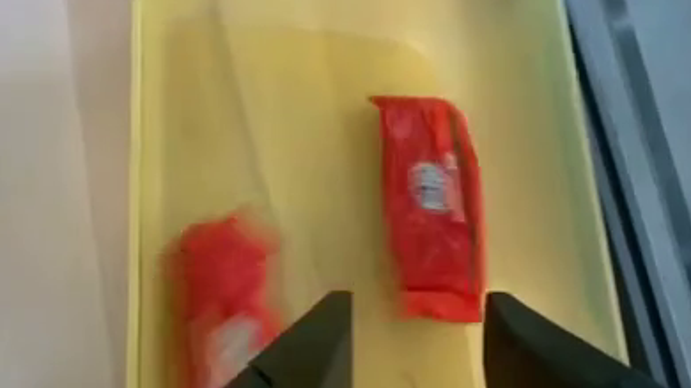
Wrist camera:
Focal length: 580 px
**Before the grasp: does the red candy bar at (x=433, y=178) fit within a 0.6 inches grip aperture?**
No

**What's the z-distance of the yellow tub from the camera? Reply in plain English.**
It's roughly 8.8 inches from the lens.

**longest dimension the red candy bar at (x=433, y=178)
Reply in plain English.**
Estimated 3.1 inches.

